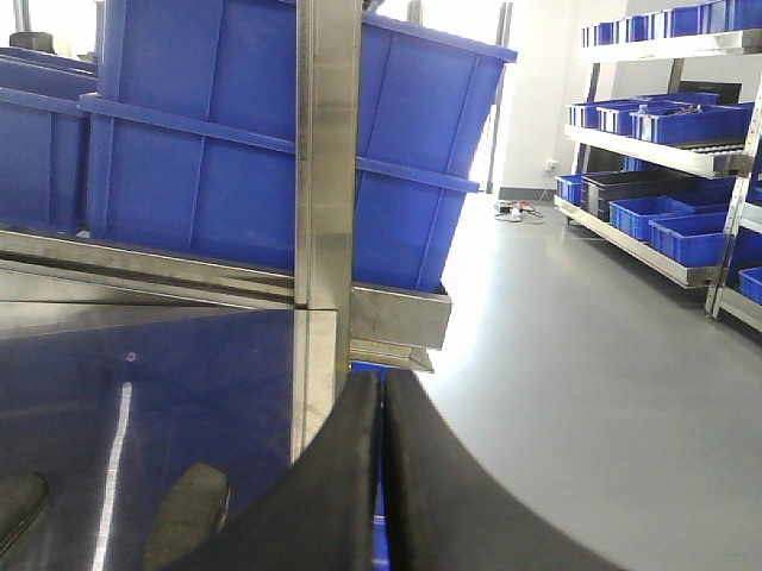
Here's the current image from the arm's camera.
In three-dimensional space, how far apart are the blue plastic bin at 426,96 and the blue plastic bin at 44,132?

Straight line: 46.0 cm.

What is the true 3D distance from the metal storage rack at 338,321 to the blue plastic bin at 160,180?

It's about 27.4 cm.

